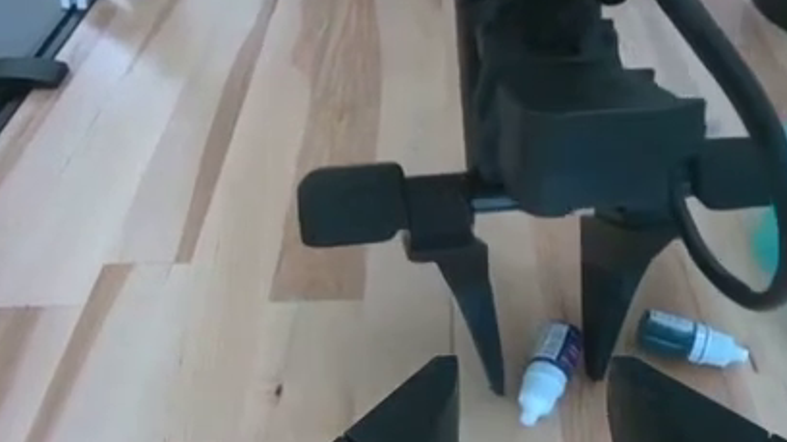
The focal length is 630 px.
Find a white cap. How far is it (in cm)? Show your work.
Pixel: (542, 386)
Opposite edges: (533, 423), (549, 364)
Size in the image = √((549 - 533)² + (423 - 364)²) = 61 px
Real size ≈ 2.6 cm
Depth = focal length × real size / size in the image = 630 × 2.6 / 61 = 26.9 cm
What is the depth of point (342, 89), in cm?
42.3
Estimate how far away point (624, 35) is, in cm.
48.2
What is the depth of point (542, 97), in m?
0.202
